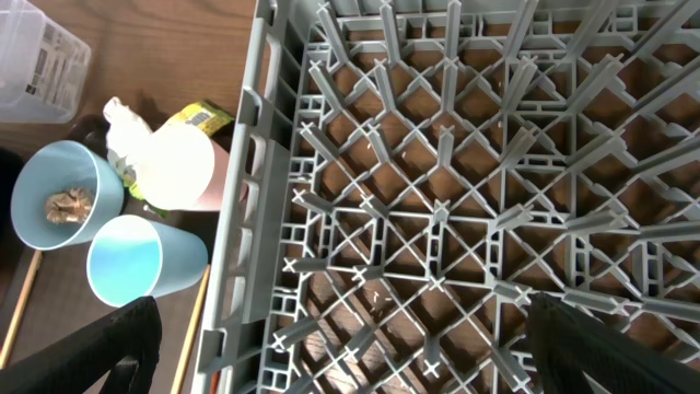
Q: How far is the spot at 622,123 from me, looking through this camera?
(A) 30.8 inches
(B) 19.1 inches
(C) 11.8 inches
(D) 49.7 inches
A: (C) 11.8 inches
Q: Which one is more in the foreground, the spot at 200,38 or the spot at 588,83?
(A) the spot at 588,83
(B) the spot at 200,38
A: (A) the spot at 588,83
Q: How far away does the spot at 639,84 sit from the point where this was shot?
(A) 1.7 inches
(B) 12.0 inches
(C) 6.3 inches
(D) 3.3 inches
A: (B) 12.0 inches
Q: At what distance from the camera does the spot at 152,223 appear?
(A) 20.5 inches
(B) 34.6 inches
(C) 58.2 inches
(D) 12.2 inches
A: (D) 12.2 inches
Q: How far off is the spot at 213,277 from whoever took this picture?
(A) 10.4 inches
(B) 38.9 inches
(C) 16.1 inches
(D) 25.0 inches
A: (A) 10.4 inches
